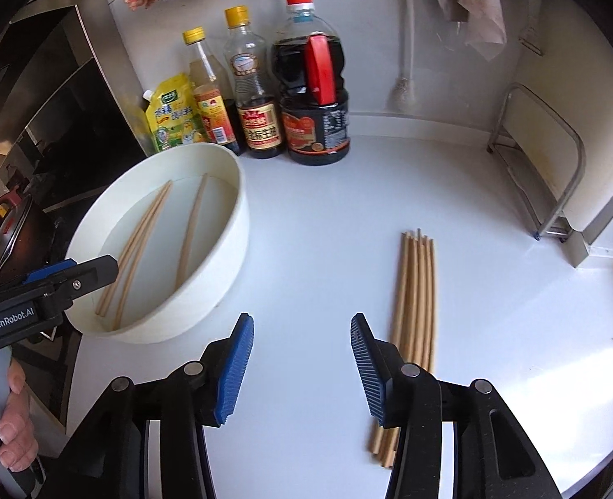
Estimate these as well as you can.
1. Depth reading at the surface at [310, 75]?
26.5cm
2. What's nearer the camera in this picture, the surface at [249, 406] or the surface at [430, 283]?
the surface at [249, 406]
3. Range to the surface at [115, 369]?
21.9cm
